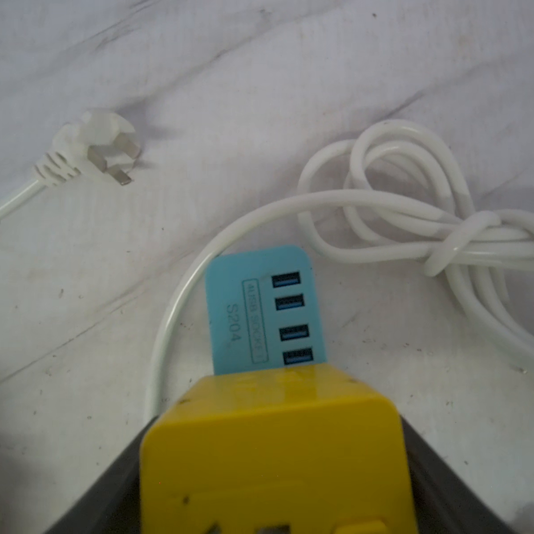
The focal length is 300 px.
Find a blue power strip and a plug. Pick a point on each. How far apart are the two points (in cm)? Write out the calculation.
Blue power strip: at (260, 288), depth ≈ 13.4 cm
Plug: at (94, 145), depth ≈ 15.2 cm
Gap across the image ≈ 10.8 cm
Depth gap = 15.2 - 13.4 = 1.8 cm
Distance = √(gap across the image² + depth gap²) = √(10.8² + 1.8²) = 10.9 cm
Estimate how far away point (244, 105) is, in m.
0.184
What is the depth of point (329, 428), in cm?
6.7
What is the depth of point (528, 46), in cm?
19.4
